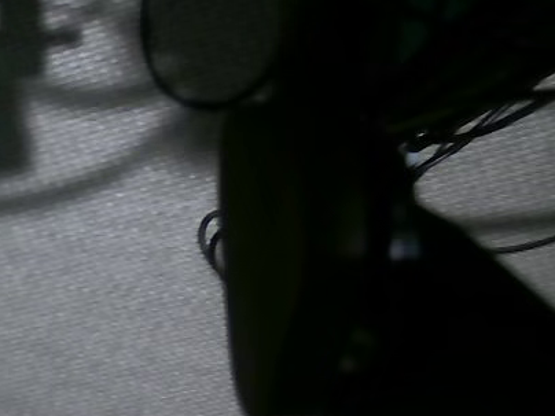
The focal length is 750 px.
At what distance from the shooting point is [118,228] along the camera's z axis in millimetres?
690

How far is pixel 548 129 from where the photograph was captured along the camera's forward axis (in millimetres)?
771

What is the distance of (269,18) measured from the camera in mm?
661

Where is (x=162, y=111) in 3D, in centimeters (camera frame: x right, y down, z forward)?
(-10.3, -8.6, 66.6)

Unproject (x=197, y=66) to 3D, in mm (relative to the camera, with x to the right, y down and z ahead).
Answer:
(-72, -124, 664)

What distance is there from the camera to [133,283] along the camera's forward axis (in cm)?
71.2

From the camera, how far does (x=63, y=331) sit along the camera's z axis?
711 millimetres

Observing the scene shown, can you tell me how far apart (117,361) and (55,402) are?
0.08 metres

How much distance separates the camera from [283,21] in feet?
2.17

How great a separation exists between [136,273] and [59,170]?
0.13m

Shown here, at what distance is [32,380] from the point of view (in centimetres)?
71.9

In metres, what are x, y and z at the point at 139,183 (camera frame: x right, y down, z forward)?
(-0.127, -0.023, 0.682)

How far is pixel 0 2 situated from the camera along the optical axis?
60.5 cm

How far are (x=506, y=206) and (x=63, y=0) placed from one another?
456 mm

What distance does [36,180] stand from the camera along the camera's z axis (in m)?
0.66
